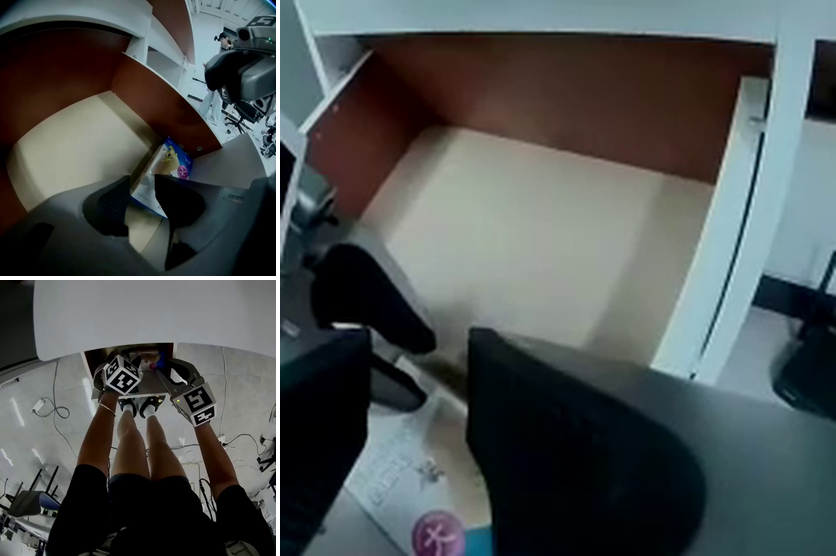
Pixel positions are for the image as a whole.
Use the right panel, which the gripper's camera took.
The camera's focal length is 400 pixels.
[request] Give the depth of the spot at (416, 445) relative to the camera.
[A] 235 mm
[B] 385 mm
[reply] A
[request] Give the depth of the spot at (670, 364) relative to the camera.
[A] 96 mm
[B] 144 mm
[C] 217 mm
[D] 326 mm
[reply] B
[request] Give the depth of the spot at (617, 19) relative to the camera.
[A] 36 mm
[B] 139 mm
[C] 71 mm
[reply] B
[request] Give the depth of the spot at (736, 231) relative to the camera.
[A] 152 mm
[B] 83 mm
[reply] A
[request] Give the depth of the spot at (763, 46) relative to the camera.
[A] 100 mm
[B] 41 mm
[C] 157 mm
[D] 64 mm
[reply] C
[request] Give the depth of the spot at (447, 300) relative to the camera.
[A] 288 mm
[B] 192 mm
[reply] A
